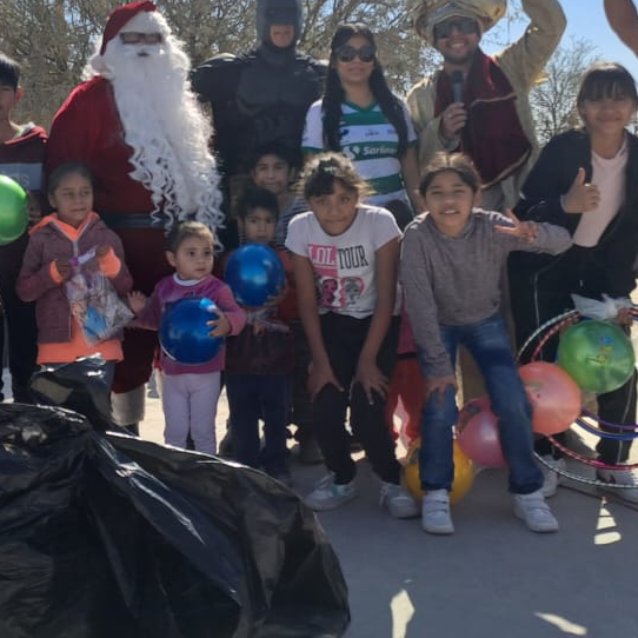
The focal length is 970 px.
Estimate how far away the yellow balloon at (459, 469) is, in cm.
427.7
